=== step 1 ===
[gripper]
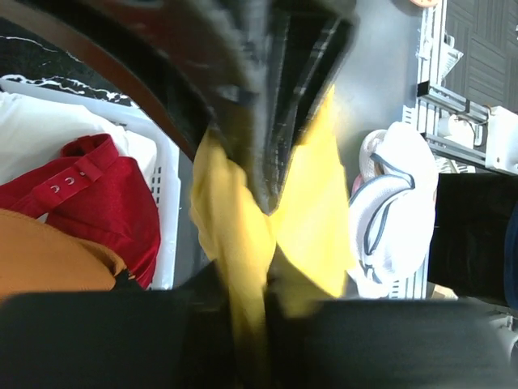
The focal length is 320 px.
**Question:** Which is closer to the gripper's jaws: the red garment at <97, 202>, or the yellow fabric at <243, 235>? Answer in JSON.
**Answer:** {"result": "yellow fabric"}

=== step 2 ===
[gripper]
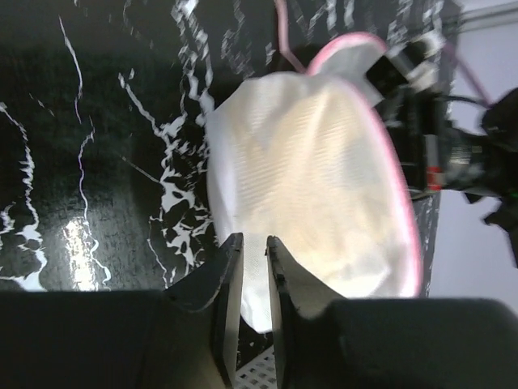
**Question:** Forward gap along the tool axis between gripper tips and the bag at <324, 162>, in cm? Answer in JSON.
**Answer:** {"result_cm": 7.1}

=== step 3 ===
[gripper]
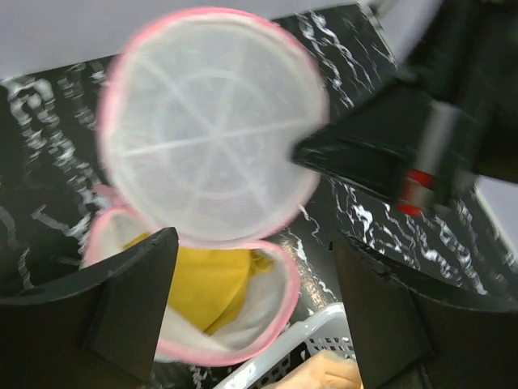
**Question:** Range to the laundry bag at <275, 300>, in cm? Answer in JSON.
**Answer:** {"result_cm": 30.0}

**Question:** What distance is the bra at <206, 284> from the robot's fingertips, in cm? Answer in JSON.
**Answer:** {"result_cm": 17.9}

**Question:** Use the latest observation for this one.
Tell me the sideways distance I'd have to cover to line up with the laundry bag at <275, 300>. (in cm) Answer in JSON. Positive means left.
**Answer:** {"left_cm": -1.6}

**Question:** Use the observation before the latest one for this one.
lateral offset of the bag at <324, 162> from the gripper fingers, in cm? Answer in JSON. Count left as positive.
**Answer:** {"left_cm": -4.4}

